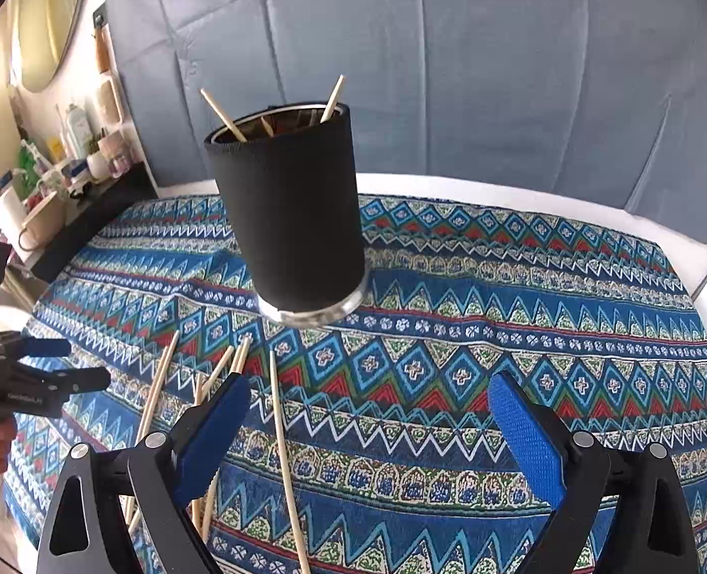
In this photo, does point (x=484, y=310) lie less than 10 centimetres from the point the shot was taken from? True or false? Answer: false
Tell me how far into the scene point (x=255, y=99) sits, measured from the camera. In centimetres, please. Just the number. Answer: 39.8
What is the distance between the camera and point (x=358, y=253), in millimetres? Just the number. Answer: 266
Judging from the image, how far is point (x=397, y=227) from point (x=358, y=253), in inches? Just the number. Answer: 4.6
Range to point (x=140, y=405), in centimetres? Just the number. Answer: 21.9
